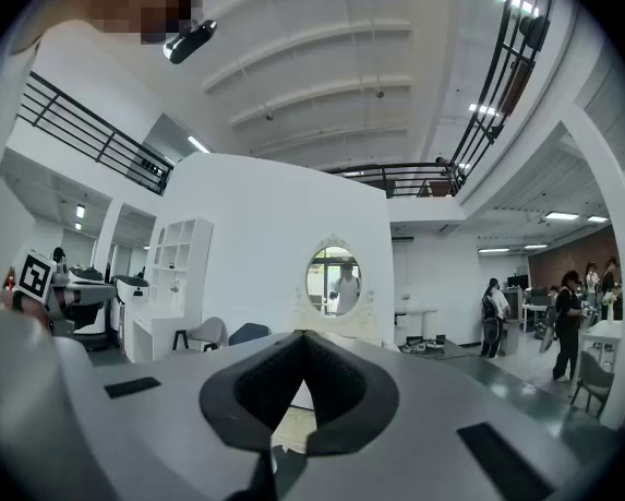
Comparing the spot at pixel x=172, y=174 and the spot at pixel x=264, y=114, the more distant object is the spot at pixel x=264, y=114.
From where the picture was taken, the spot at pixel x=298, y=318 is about 4 feet away.
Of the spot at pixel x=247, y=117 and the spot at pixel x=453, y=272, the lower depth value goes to the spot at pixel x=453, y=272.
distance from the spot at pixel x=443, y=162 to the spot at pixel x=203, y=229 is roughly 15 feet
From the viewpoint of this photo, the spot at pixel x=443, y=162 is 9 feet away.
